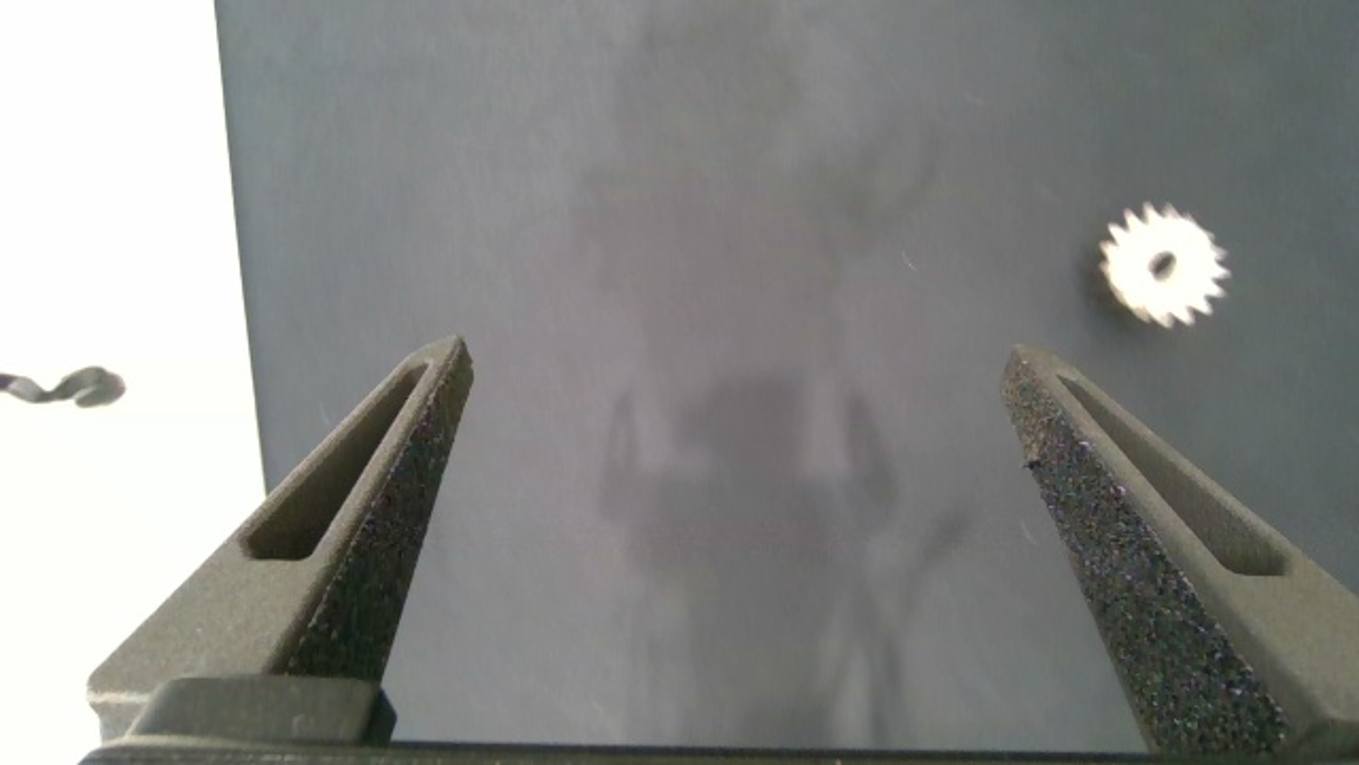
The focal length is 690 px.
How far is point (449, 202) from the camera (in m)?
0.33
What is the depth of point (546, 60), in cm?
32.1
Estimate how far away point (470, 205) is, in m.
0.33
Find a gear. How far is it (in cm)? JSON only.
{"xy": [1162, 256], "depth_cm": 28.2}
